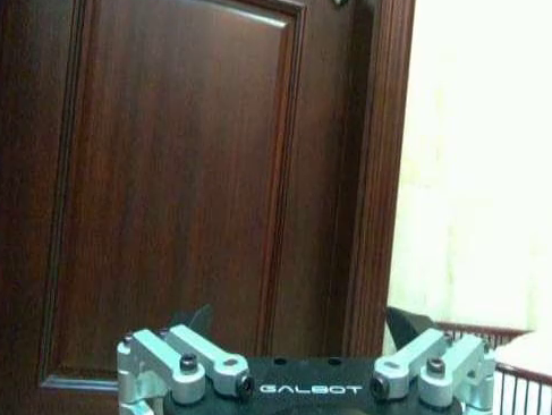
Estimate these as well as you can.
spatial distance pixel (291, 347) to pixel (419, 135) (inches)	16.0
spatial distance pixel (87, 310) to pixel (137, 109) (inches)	11.6
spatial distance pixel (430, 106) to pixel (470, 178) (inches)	5.4
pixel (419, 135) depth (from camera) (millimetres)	712
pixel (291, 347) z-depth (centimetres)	77.2
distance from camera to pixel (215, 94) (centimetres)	73.4
